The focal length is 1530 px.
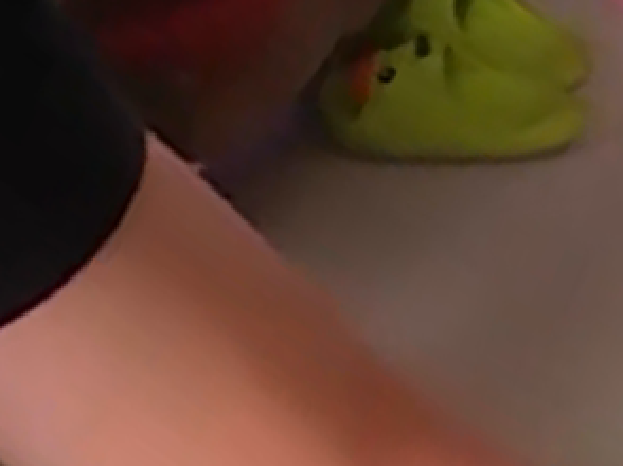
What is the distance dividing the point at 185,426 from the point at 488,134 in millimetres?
1068

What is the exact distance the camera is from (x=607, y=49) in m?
1.598

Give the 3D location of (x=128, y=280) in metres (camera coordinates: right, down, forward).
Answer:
(-0.033, 0.009, 0.282)

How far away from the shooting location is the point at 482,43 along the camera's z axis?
4.597ft

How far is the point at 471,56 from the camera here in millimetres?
1369

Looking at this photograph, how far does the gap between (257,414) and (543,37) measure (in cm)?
115.2

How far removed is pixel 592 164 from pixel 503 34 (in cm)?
36.5

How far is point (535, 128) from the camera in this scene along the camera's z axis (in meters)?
1.336

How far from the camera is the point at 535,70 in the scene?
4.524 ft

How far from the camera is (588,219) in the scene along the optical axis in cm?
181.2

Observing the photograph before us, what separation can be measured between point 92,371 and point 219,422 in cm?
2.8

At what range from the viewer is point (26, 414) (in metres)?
0.281

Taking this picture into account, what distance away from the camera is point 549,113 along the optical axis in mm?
1342

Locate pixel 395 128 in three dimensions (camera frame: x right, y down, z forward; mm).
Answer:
(74, -93, 1354)

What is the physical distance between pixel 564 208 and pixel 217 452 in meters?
1.522

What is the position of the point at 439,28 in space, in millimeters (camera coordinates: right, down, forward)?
(114, -183, 1368)

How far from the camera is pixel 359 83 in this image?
4.452ft
